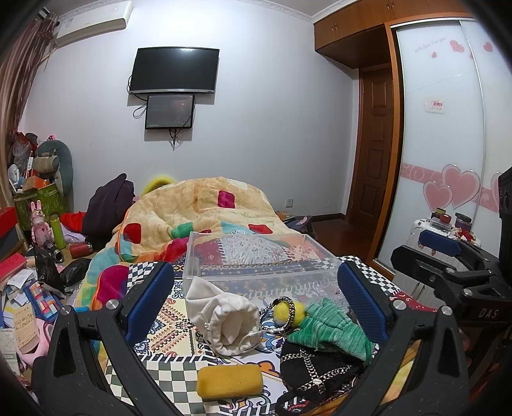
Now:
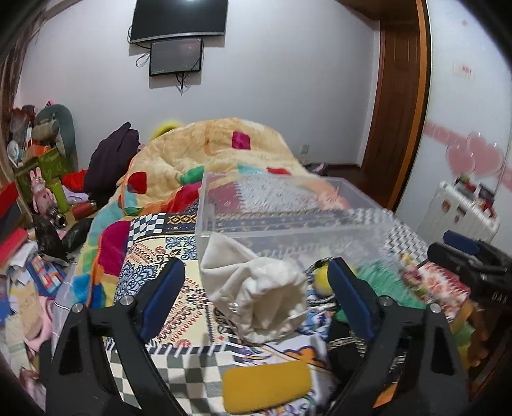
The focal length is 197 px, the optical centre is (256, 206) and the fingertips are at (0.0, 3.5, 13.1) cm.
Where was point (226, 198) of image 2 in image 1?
[210, 253]
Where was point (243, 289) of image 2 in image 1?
[213, 313]
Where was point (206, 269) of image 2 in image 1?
[189, 300]
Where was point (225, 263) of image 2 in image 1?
[202, 297]
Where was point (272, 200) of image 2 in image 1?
[248, 254]
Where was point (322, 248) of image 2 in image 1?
[286, 291]
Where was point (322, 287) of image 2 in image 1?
[278, 319]
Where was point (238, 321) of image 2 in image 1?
[211, 337]
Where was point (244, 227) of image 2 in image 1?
[223, 275]
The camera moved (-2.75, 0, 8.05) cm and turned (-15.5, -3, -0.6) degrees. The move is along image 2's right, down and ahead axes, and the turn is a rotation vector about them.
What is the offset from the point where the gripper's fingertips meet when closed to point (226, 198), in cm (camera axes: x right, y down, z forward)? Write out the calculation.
Match in image 1: (210, 253)
Lens distortion: small
With the camera's turn undone = (210, 253) rotated by (15.5, 3, 0.6) degrees = (222, 198)
Parallax in x = 222 - 226 = -4 px, too small to triangulate
Estimated depth ≈ 33.4 cm
Right of the camera = (x - centre x) × depth / focal length = (226 - 256) × 33.4 / 197 = -5.1 cm
Down from the camera = (y - centre y) × depth / focal length = (198 - 206) × 33.4 / 197 = -1.4 cm
From the fingertips = (right, down, depth) - fingertips = (-5.1, -1.4, 33.4) - (0.0, 3.5, 13.1) = (-5.1, -4.9, 20.3) cm
Would the fingertips close on that exact spot? no
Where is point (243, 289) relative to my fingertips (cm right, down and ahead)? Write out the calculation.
Match in image 1: (213, 313)
Lens distortion: too large to triangulate
Estimated depth ≈ 13.4 cm
Right of the camera ≈ -1.0 cm
Down from the camera ≈ 6.0 cm
From the fingertips = (right, down, depth) - fingertips = (-1.0, 6.0, 13.4) - (0.0, 3.5, 13.1) = (-1.0, 2.5, 0.3) cm
Would the fingertips close on that exact spot? no
